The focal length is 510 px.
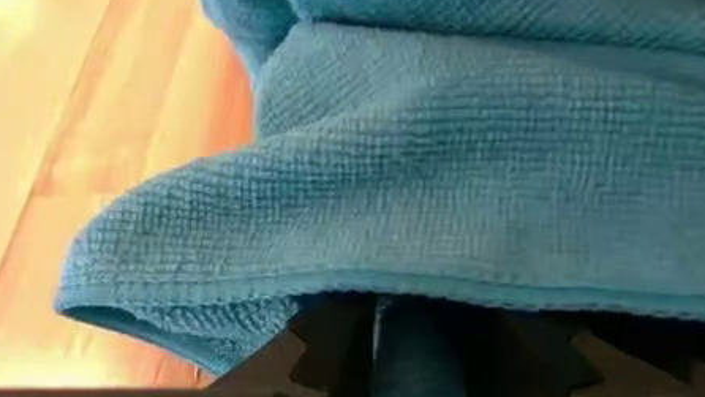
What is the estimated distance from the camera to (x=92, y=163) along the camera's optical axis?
172mm

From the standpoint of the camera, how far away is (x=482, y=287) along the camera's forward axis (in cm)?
9.3

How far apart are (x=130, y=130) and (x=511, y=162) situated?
5.15 inches

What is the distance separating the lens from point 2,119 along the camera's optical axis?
7.92 inches

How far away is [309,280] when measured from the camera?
0.101 metres

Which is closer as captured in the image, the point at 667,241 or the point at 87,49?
the point at 667,241

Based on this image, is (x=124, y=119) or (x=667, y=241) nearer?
(x=667, y=241)

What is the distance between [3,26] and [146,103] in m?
0.115

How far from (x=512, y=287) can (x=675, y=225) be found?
0.032 m

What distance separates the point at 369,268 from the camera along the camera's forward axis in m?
0.098

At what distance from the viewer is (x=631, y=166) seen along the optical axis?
0.094 m

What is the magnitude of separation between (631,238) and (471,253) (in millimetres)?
30

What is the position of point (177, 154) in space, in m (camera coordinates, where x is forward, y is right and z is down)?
(0.161, -0.054, -0.014)

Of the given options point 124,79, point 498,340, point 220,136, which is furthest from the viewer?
point 124,79

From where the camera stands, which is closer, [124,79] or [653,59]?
[653,59]

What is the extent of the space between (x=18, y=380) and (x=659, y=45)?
0.179m

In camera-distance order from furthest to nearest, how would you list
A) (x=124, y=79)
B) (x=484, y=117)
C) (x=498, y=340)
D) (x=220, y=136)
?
1. (x=124, y=79)
2. (x=220, y=136)
3. (x=484, y=117)
4. (x=498, y=340)

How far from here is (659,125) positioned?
0.093 meters

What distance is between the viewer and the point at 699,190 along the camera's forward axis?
0.092 metres

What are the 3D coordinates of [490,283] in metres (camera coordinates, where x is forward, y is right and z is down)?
(0.093, 0.025, 0.016)

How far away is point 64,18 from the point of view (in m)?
0.221

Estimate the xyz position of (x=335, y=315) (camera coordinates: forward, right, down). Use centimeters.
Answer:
(7.8, -0.2, 1.8)

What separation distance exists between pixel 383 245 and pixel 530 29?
0.056 m
